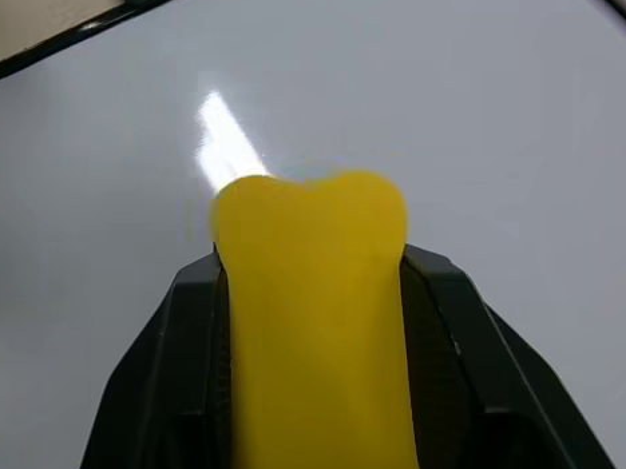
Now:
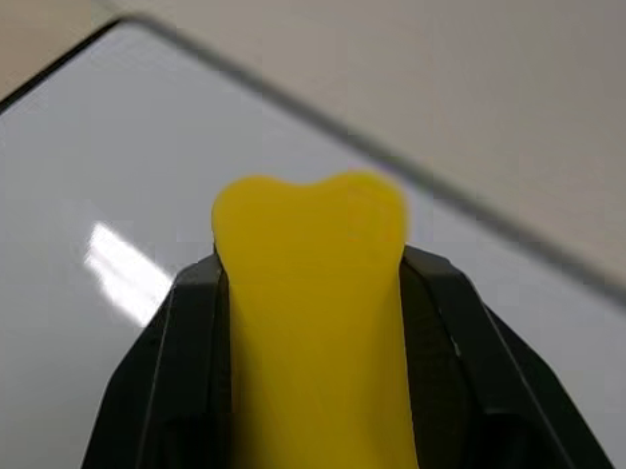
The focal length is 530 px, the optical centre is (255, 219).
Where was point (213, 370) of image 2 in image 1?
on the gripper
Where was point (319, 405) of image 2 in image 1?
moved
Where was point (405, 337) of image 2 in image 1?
on the gripper
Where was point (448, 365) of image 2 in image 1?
on the gripper
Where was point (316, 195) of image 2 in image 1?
moved
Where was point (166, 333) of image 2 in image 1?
on the gripper
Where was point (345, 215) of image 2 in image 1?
moved
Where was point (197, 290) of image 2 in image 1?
on the gripper
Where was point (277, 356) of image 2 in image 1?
moved
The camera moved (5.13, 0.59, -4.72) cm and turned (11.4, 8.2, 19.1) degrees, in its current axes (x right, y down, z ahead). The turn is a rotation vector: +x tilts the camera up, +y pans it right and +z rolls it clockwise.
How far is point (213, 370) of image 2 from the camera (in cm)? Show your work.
Match in image 1: it moves with the camera, so can't triangulate
Depth ≈ 6.7 cm
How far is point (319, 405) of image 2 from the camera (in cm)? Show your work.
Match in image 1: it moved, so can't triangulate
Depth ≈ 8.1 cm
